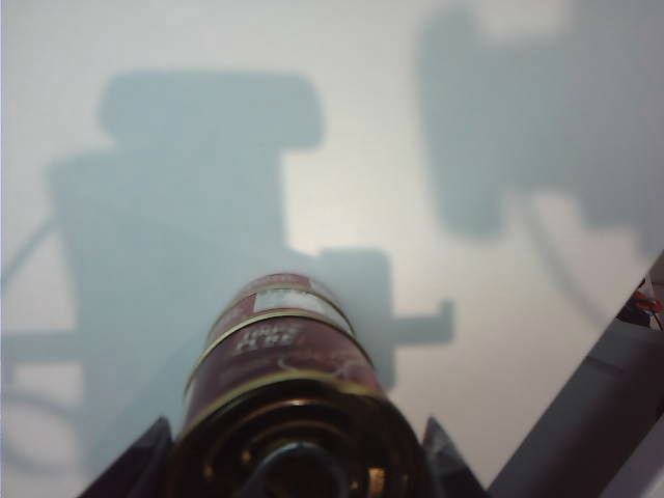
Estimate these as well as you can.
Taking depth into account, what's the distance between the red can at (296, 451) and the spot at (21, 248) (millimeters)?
Somewhere around 152 mm.

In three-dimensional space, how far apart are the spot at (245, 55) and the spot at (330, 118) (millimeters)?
Close to 41 mm.

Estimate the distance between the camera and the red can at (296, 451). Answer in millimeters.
I'd estimate 97 mm.

